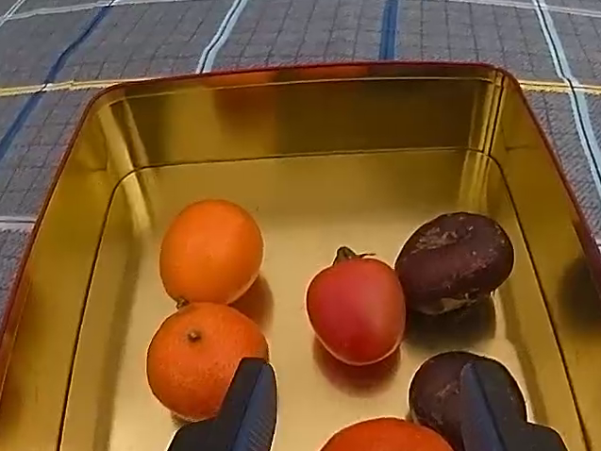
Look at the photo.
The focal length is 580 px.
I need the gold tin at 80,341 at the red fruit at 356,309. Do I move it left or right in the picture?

right

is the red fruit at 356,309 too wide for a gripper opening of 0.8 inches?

yep

